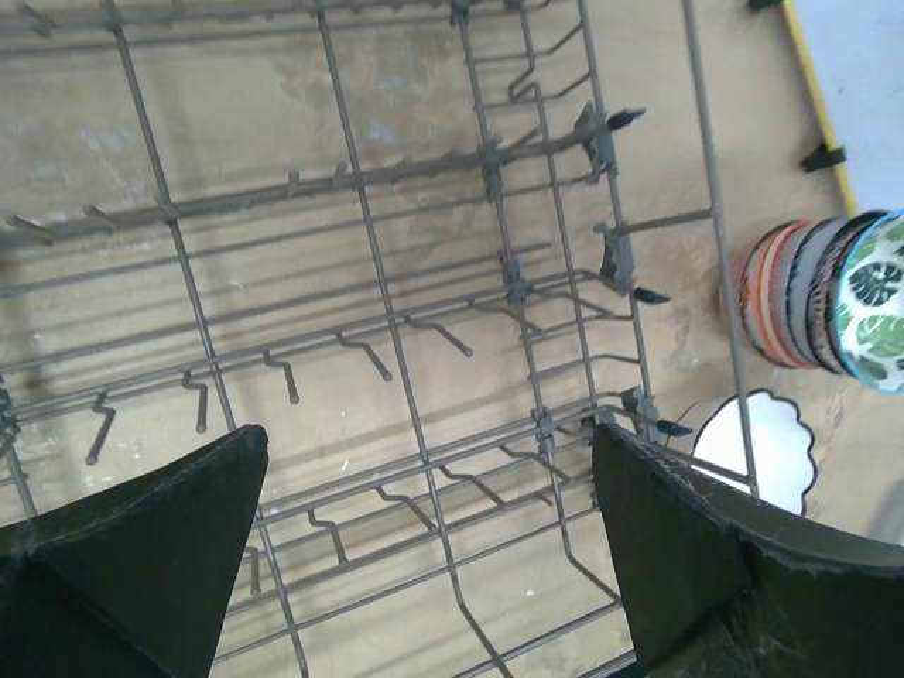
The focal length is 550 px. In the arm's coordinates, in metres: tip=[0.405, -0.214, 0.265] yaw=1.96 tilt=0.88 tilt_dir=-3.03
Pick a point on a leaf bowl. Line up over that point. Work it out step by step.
Leaf bowl: pixel (870, 286)
Where the gripper would land: (330, 381)
Gap right in the image ≈ 0.385 m
Gap up in the image ≈ 0.071 m
Image right, in the arm's axes = (cos(yaw), sin(yaw)) = (cos(1.96), sin(1.96)) = (-0.379, 0.925)
Image up, in the arm's axes = (-sin(yaw), cos(yaw)) = (-0.925, -0.379)
Move = gap right × image right + gap up × image up = 0.385 × (-0.379, 0.925) + 0.071 × (-0.925, -0.379) = (-0.212, 0.329) m
Goal = tip + move = (0.405, -0.214) + (-0.212, 0.329) = (0.193, 0.115) m
Distance to move = √((-0.212)² + 0.329²) = 0.391 m
Already lined up (within 0.02 m)? 0.391 ≥ 0.02, so no
